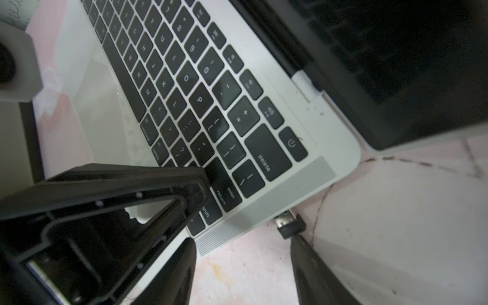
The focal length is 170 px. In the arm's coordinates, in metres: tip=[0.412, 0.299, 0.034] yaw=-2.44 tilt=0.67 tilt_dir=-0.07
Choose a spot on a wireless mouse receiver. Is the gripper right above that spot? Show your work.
Wireless mouse receiver: pixel (290, 223)
Spot straight below the gripper: (256, 232)
Error right in the image ≈ 0.024 m
Error up in the image ≈ 0.014 m
Image right, in the arm's axes = (cos(yaw), sin(yaw)) = (cos(-2.44), sin(-2.44)) = (-0.764, -0.645)
Image up, in the arm's axes = (-sin(yaw), cos(yaw)) = (0.645, -0.764)
Move = error right × image right + error up × image up = 0.024 × (-0.764, -0.645) + 0.014 × (0.645, -0.764) = (-0.009, -0.026) m
Goal = tip + move = (0.412, 0.299) + (-0.009, -0.026) = (0.403, 0.273) m
Length of the move = √((-0.009)² + (-0.026)²) = 0.028 m
Lined up (within 0.02 m)? 0.028 ≥ 0.02, so no
